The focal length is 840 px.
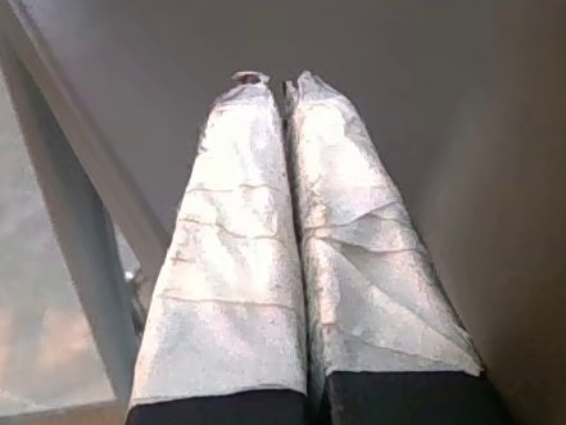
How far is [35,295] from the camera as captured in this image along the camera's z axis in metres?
0.886

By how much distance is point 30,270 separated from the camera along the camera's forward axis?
908 mm

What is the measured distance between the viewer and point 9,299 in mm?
884

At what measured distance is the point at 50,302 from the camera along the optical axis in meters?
0.881

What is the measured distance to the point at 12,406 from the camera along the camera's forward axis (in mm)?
806

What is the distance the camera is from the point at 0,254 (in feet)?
3.020
